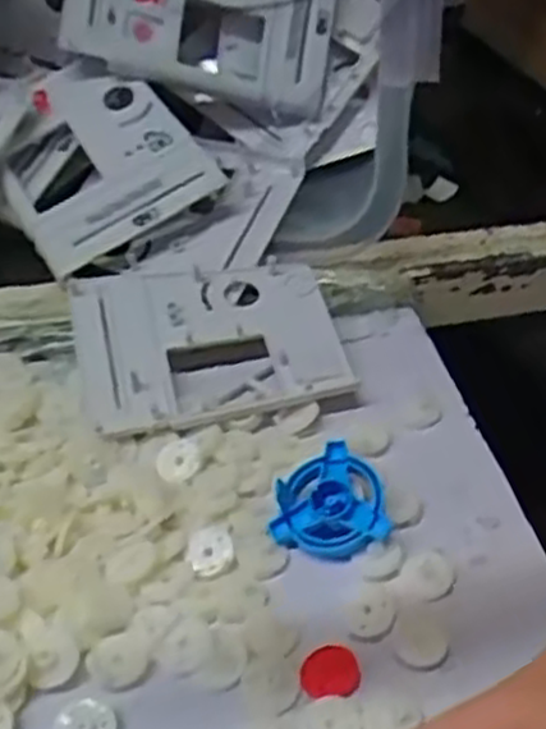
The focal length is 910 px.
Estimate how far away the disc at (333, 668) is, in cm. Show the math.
Opposite edges: (299, 671), (361, 672)
Real size ≈ 2.5 cm
Apparent size = √((361 − 299)² + (672 − 671)²) = 62 px
Depth = focal length × real size ÷ apparent size = 910 × 2.5 ÷ 62 = 36.7 cm
